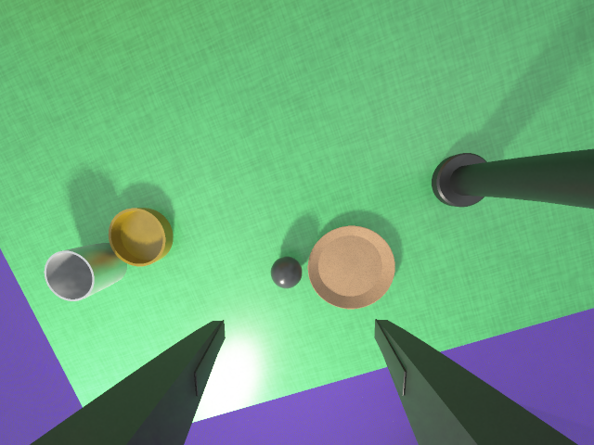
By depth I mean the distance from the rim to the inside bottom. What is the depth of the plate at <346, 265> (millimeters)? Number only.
12

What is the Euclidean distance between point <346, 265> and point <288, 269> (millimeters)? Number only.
116

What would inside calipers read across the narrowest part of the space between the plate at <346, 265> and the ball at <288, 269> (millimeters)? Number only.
12

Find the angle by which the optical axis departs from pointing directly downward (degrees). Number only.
8

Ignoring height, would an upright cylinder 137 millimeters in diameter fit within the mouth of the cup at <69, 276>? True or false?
False.

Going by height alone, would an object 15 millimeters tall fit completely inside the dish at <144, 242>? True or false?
True.

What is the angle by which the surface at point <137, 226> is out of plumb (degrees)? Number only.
90

